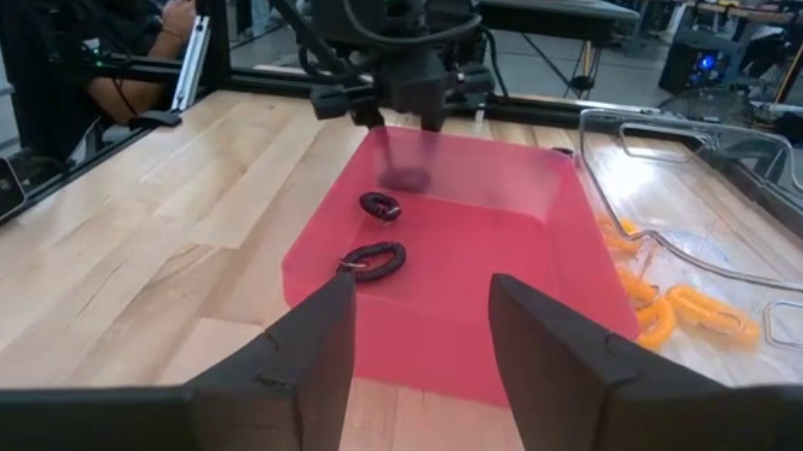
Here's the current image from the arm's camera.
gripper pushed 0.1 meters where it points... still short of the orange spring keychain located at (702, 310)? Yes
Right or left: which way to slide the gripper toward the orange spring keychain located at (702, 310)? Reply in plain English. Going by the photo, right.
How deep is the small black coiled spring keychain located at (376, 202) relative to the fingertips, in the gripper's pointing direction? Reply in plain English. Approximately 0.296 meters.
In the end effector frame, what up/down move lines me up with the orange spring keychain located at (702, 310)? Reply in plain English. A correction of 0.124 meters down.
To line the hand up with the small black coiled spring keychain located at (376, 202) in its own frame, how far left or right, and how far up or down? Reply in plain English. Move 0.018 meters left and 0.080 meters down.
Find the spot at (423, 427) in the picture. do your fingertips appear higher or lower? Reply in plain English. The fingertips are higher in the picture.
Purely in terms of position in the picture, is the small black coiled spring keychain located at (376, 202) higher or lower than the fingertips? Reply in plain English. In the picture, the small black coiled spring keychain located at (376, 202) appears higher than the fingertips.
